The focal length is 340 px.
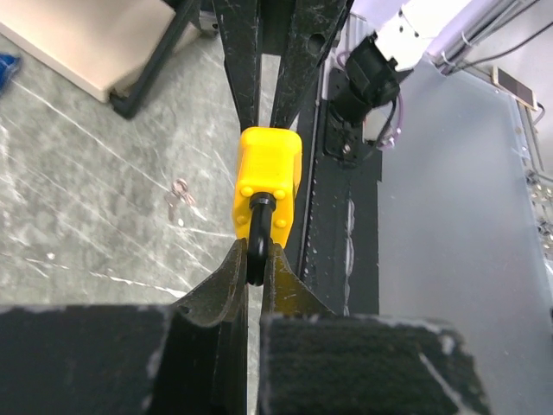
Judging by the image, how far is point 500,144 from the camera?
0.75m

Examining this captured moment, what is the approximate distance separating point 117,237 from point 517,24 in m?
0.91

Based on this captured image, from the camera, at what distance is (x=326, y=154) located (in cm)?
54.6

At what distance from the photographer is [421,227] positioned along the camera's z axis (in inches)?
22.07

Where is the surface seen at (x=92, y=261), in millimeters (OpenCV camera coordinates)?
(-202, 57, 371)

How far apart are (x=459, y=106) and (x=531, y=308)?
1.421ft

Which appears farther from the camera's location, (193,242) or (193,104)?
(193,104)

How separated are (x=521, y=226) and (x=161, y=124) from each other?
69.1cm

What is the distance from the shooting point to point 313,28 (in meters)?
0.14

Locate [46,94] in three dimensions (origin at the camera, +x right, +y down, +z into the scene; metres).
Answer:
(-0.291, -0.146, 0.424)

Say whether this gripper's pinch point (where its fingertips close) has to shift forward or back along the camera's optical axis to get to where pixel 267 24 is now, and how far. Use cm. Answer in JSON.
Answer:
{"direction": "forward", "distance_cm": 2.4}

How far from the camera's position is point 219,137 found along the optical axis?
19.39 inches

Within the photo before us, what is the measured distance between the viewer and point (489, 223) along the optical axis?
0.63 meters

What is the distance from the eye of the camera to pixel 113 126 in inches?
17.34

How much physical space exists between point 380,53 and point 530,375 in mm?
543

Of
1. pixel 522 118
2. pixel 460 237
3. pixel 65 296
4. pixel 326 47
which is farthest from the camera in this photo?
pixel 522 118

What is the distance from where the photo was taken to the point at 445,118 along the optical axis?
2.321 feet

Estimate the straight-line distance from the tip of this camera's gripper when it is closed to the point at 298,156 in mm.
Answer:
44

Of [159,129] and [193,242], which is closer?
[193,242]

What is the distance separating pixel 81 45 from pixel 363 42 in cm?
37.7

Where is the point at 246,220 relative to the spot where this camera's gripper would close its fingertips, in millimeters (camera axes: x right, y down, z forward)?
(-6, -13, -5)

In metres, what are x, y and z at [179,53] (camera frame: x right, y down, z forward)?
(-0.150, -0.244, 0.525)

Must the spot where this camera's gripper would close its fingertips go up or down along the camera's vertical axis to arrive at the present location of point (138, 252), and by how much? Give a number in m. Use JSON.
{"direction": "down", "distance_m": 0.032}

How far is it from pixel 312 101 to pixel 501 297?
1.527 ft

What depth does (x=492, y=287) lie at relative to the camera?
0.57 metres

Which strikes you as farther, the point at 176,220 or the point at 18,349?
the point at 176,220

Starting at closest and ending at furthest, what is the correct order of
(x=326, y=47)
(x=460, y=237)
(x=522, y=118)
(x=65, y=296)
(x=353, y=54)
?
(x=326, y=47), (x=65, y=296), (x=353, y=54), (x=460, y=237), (x=522, y=118)
